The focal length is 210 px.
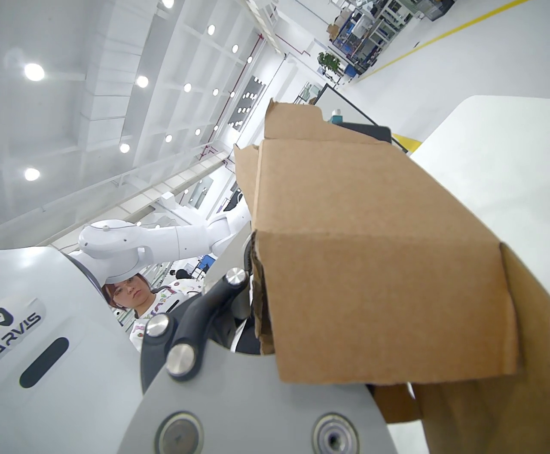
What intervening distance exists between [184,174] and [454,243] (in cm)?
716.1

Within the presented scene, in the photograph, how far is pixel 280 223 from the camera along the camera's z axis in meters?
0.064

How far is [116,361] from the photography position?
0.326 meters

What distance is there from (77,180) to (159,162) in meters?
2.170

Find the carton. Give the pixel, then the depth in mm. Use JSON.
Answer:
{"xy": [378, 266], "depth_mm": 58}

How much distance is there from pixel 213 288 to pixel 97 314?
384mm

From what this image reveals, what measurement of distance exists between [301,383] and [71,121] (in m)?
5.361

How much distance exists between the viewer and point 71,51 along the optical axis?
2.821 metres

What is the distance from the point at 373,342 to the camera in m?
0.053

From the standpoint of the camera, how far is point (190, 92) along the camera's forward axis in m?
5.353

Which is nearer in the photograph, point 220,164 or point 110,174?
point 110,174

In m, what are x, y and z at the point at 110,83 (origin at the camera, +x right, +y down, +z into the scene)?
(-2.998, -2.558, 3.648)

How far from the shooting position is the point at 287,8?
4.622 metres

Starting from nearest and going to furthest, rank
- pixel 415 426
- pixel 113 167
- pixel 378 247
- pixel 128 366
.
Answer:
pixel 378 247 < pixel 415 426 < pixel 128 366 < pixel 113 167

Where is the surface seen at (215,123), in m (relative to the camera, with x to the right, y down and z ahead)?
(-1.776, -3.193, 6.779)

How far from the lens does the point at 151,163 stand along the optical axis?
5.683 meters

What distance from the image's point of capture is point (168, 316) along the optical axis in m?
0.073

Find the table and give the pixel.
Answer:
(494, 151)

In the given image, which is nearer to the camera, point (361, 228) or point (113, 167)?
point (361, 228)
